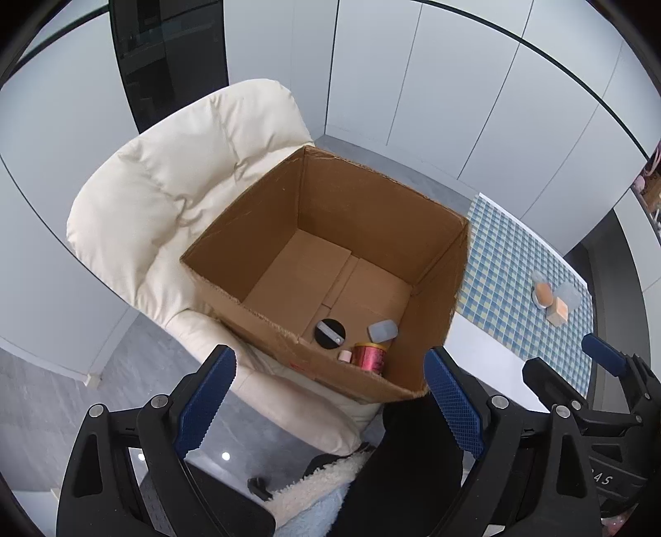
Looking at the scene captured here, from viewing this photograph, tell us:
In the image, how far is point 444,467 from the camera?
0.251 metres

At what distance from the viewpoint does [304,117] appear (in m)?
1.194

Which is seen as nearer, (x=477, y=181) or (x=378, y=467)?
(x=378, y=467)

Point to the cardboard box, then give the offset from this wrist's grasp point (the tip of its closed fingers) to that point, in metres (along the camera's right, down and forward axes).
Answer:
(289, 231), offset (-0.080, -0.136, 0.387)

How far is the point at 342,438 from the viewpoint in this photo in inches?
11.11

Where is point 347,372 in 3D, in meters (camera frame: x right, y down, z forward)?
(0.018, 0.090, 0.237)

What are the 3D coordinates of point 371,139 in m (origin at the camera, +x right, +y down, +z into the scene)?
(0.258, -0.858, 1.361)

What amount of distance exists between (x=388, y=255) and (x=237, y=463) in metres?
0.786

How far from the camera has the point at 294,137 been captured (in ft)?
1.531

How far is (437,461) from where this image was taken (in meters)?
0.257

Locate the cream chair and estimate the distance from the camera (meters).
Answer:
[173, 173], 0.331 meters

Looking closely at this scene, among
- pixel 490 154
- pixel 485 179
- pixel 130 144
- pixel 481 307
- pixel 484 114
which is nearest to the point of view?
pixel 130 144

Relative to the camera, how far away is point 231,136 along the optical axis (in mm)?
400

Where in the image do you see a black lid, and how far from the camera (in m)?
[331, 333], 0.426 m

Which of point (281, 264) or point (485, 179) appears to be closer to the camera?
point (281, 264)

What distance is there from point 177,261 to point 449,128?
135.3 centimetres

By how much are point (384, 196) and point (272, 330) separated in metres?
0.273

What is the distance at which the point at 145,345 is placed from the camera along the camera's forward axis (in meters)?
0.779

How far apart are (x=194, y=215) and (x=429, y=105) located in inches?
49.03

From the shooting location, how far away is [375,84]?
3.452 ft
